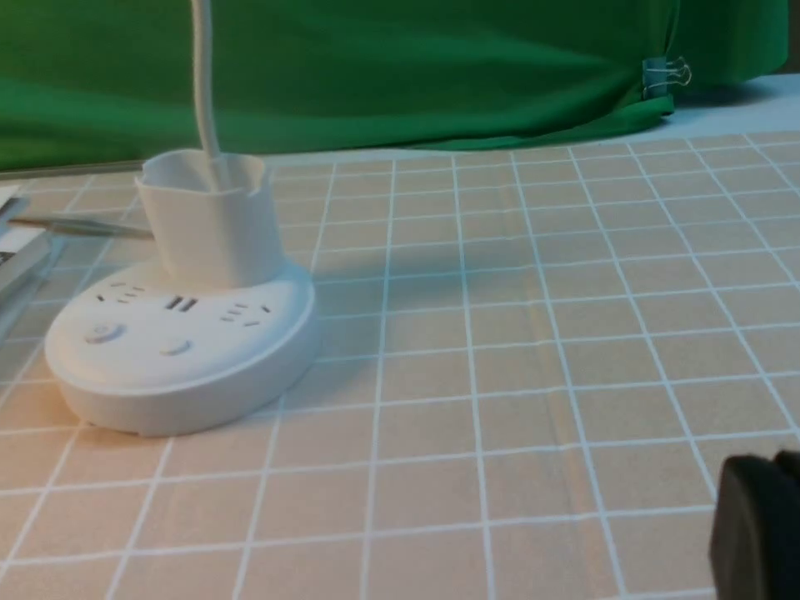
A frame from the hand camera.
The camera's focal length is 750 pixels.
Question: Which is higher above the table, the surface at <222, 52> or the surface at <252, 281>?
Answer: The surface at <222, 52>.

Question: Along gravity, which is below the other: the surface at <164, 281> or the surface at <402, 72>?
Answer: The surface at <164, 281>.

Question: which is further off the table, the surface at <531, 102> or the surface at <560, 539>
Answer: The surface at <531, 102>.

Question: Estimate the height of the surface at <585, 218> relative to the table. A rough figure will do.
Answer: Approximately 0 inches.

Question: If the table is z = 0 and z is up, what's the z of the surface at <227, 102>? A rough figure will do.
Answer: Approximately 2 inches.

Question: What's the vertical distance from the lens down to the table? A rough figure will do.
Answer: Approximately 10 inches.

